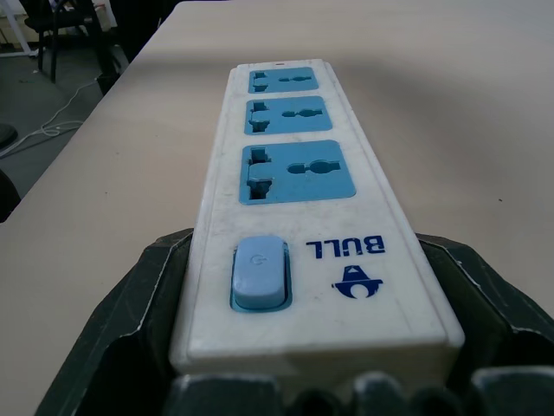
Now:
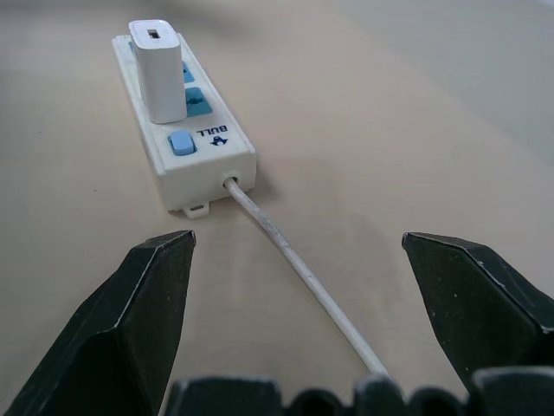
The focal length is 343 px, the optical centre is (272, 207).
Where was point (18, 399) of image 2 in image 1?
on the gripper
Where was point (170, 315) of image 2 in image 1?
on the gripper
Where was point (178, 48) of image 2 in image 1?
moved
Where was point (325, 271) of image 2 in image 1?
out of view
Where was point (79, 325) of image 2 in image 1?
on the gripper
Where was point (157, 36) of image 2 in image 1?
moved
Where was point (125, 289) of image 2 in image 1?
on the gripper
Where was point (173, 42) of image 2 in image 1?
moved
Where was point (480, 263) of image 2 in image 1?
on the gripper
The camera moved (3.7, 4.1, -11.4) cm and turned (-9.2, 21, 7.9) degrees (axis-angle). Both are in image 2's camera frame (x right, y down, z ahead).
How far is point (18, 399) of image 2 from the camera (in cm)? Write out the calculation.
Match in image 1: it moves with the camera, so can't triangulate
Depth by eye ≈ 5.4 cm
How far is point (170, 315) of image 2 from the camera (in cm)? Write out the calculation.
Match in image 1: it moves with the camera, so can't triangulate
Depth by eye ≈ 8.0 cm
